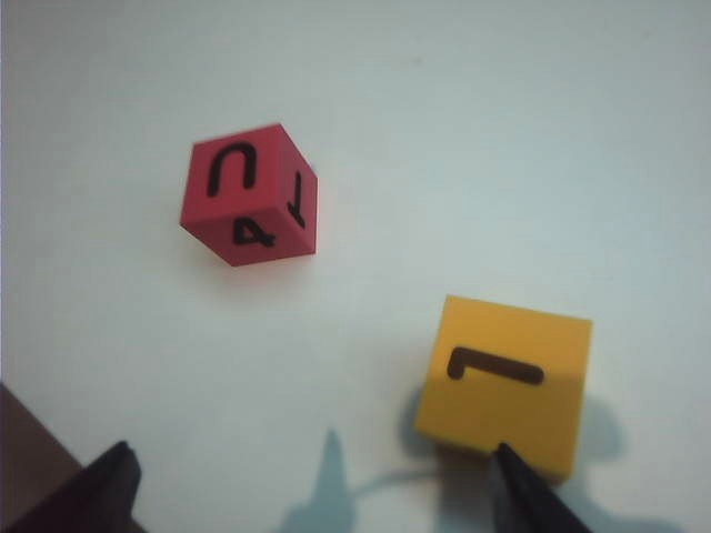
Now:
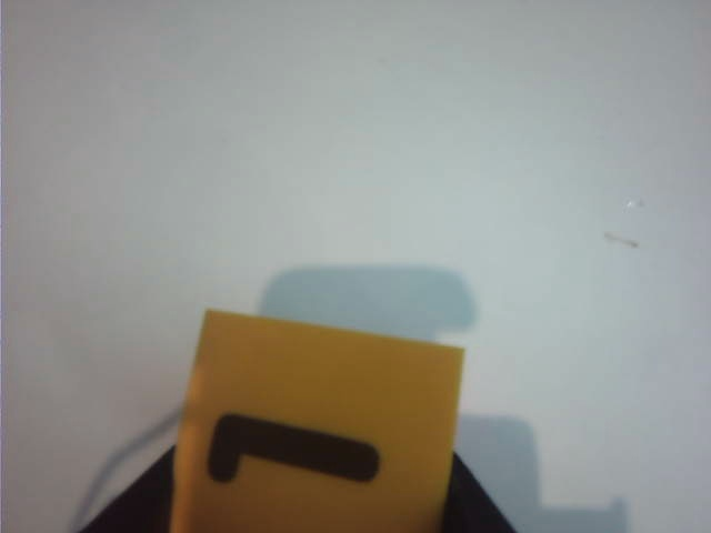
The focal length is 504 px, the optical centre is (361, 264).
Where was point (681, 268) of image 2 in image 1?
[451, 60]
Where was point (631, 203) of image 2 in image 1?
[415, 40]
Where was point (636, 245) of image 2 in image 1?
[421, 61]
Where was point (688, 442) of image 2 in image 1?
[471, 148]
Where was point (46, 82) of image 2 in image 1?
[61, 120]
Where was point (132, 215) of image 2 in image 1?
[121, 165]
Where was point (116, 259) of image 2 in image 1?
[115, 190]
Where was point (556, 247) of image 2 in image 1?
[373, 81]
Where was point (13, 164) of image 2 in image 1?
[49, 167]
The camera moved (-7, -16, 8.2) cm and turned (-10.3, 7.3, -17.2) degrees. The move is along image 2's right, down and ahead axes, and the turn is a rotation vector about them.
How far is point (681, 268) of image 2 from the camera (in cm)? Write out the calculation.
In image 1: (451, 60)
Lens distortion: small
With the camera's turn undone = (451, 60) rotated by (10.3, -7.3, 17.2) degrees = (465, -17)
Shift in y = -17 - 268 = -285 px
Pixels from centre = -17 - 264 = -281 px
Depth = (focal length * move down - pixels from centre * move ahead) / shift = (504 * (-16) - (-281) * 8.2) / (-285) = (-8064 - (-2304.2)) / (-285) = -5759.8 / (-285) = 20.2 cm
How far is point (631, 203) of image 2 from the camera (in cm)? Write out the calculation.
In image 1: (415, 40)
Lens distortion: small
With the camera's turn undone = (415, 40) rotated by (10.3, -7.3, 17.2) degrees = (437, -54)
Shift in y = -54 - 203 = -257 px
Pixels from centre = -54 - 264 = -318 px
Depth = (focal length * move down - pixels from centre * move ahead) / shift = (504 * (-16) - (-318) * 8.2) / (-257) = (-8064 - (-2607.6)) / (-257) = -5456.4 / (-257) = 21.2 cm
